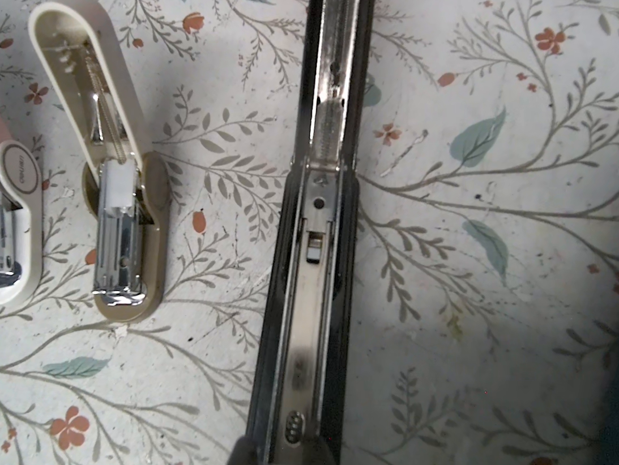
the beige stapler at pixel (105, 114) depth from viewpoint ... 14 cm.
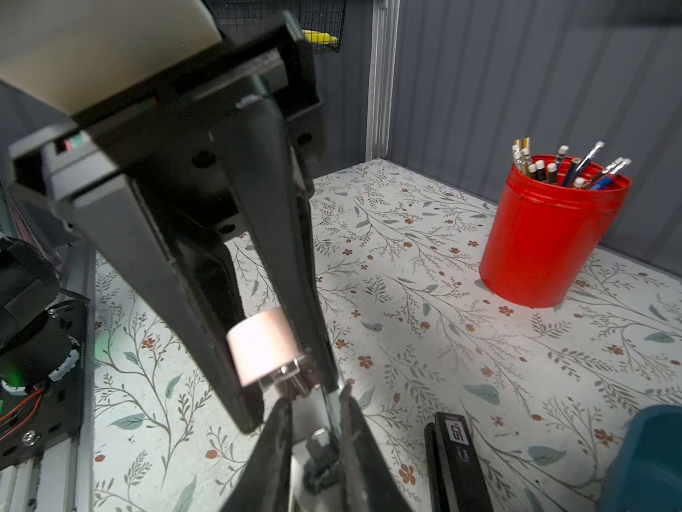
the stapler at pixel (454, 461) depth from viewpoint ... 23 cm.
